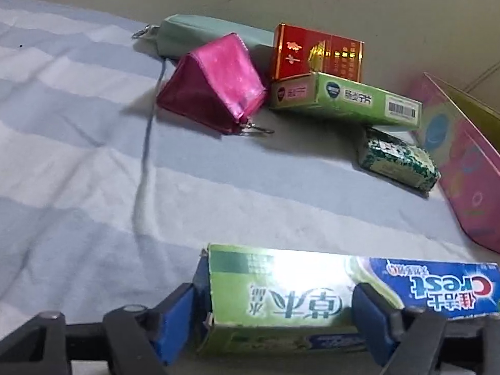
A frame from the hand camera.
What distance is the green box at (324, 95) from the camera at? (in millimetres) 293
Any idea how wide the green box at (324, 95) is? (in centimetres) 3.3
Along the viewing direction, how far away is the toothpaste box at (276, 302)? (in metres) 0.134
